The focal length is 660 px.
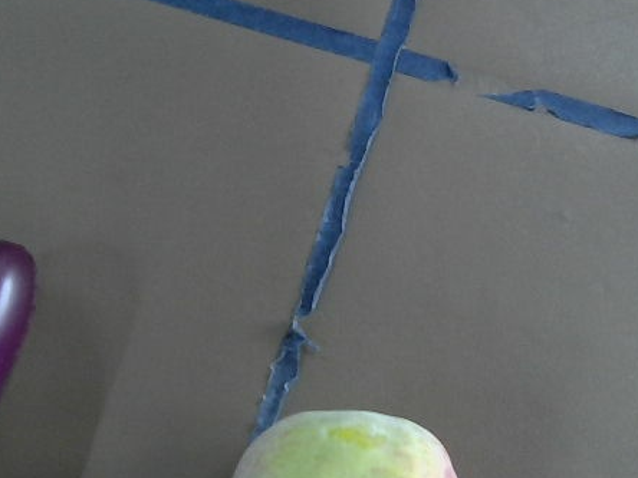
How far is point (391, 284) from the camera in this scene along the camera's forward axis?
9.37 inches

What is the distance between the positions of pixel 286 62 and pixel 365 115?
0.122 feet

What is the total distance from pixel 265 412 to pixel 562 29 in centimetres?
18.4

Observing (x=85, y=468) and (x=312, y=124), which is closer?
(x=85, y=468)

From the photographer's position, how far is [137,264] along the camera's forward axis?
0.798ft

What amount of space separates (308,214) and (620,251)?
115mm

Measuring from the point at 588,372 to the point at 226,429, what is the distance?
0.421 ft

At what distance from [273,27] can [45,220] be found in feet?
0.366

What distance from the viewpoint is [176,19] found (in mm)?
263

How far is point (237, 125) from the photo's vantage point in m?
0.253

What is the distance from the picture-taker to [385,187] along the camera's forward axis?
245 mm

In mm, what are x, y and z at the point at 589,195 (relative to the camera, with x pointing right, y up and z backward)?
(101, 16, -242)

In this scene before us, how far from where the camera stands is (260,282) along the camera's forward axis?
240 millimetres

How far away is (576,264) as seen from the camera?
0.777 feet

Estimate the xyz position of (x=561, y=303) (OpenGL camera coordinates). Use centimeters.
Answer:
(8.7, -2.3, -23.4)

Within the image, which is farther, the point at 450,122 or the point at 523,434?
the point at 450,122

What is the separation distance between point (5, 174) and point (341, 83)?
0.129 metres

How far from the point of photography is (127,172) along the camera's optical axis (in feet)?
0.822

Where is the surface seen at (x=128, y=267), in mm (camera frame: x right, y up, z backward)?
(-68, -10, -243)

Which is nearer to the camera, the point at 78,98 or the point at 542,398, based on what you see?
the point at 542,398

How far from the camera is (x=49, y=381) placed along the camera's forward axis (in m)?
0.236
